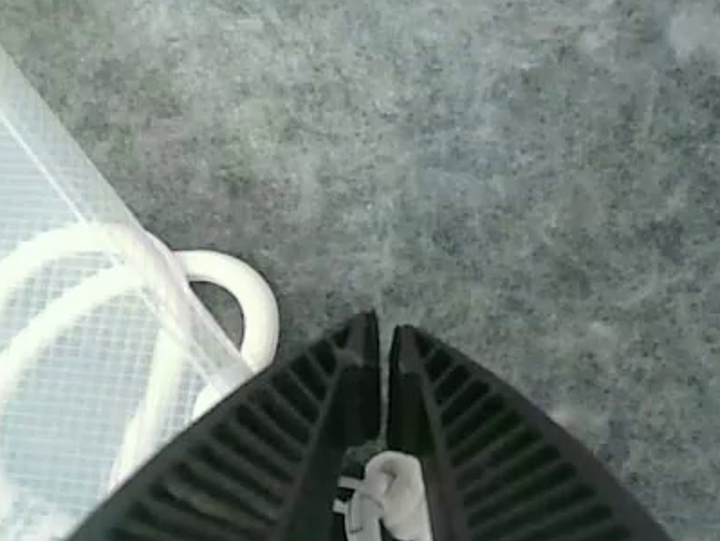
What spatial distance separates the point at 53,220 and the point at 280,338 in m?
0.043

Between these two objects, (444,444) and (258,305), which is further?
(258,305)

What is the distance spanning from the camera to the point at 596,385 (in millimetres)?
135

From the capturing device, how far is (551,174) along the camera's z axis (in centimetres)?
13.9

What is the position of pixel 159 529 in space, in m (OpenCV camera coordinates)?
(-0.021, 0.027, 0.090)

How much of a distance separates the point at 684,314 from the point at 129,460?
94mm

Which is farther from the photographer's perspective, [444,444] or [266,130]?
[266,130]

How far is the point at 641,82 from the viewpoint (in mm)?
137

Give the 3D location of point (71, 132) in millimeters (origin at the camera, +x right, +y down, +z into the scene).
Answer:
(-52, -25, 154)

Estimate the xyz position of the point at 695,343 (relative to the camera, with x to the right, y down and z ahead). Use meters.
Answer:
(0.056, 0.012, 0.133)

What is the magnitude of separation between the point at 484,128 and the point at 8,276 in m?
0.084

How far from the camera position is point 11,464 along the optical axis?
0.140 meters

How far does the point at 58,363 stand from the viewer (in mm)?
140

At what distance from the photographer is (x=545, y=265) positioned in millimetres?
138

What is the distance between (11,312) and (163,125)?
0.041 m

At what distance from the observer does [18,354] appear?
14.2cm

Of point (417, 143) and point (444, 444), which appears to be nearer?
point (444, 444)

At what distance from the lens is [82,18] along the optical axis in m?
0.156

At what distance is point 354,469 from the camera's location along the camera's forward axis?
5.16 inches
